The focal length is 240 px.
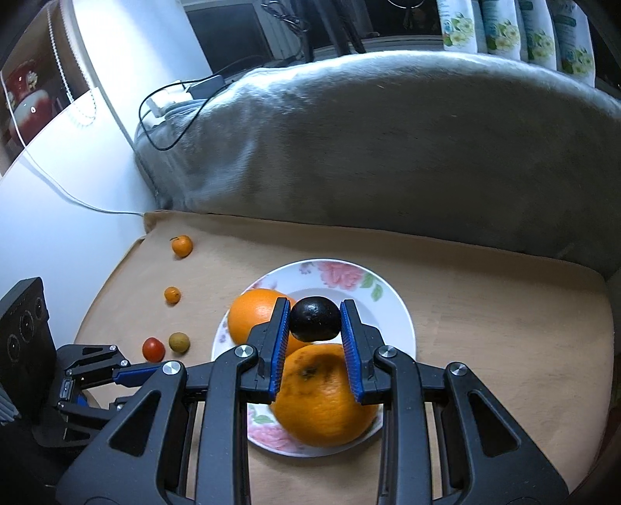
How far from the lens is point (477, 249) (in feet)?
0.65

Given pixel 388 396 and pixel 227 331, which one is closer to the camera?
pixel 388 396

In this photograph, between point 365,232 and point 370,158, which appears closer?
point 370,158

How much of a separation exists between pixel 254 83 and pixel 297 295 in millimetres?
216

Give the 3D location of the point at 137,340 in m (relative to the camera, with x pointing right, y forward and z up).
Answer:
(-0.266, 0.271, -0.145)

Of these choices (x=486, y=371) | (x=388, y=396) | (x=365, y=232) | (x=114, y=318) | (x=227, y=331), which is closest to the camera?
(x=388, y=396)

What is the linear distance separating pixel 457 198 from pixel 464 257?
0.06 metres

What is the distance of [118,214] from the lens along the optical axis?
16.05 inches

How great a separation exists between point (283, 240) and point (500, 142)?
0.26 metres

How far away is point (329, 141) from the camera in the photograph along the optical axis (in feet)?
0.63

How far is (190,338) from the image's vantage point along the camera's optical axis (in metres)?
0.25

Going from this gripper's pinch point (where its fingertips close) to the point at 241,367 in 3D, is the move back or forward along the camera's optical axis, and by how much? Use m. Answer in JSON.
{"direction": "back", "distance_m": 0.059}

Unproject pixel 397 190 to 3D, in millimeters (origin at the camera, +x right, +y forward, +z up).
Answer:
(77, 203, 49)

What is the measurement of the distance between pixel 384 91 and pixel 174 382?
0.20m

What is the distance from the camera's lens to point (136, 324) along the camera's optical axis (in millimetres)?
295

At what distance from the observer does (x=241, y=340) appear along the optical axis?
0.560 feet

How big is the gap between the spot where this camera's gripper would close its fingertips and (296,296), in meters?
0.11

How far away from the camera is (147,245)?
440 millimetres

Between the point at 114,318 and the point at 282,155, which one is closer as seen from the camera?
the point at 282,155

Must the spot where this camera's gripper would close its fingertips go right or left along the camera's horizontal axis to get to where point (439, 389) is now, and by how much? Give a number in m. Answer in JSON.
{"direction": "right", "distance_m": 0.042}

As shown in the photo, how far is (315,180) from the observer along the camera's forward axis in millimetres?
228

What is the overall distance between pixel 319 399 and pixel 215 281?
238 mm

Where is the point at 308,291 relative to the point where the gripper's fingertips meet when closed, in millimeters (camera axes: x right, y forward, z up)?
(-5, 102, -9)

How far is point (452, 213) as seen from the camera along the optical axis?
19.2 cm

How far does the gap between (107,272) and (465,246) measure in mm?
656

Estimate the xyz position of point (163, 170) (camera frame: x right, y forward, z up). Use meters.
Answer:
(-0.301, 0.398, 0.150)

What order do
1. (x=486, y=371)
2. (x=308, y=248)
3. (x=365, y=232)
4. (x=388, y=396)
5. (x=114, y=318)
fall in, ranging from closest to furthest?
1. (x=388, y=396)
2. (x=486, y=371)
3. (x=365, y=232)
4. (x=308, y=248)
5. (x=114, y=318)
